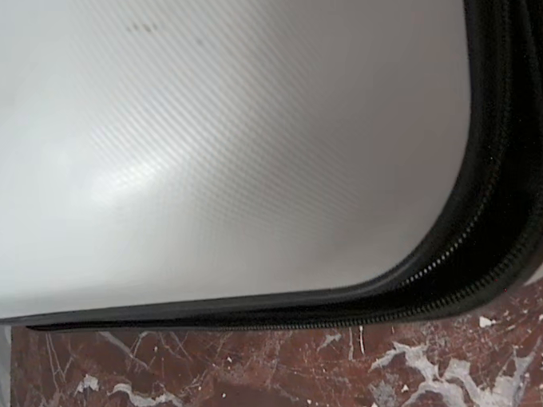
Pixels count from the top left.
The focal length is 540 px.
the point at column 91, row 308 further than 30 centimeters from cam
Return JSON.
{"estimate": false}
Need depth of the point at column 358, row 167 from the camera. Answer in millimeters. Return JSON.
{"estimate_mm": 113}
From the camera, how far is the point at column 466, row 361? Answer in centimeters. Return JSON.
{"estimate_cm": 26.1}
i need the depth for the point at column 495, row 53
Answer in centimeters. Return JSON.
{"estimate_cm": 13.8}
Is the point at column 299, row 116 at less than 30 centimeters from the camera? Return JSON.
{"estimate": true}
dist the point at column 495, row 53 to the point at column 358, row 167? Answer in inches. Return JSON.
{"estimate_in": 2.2}
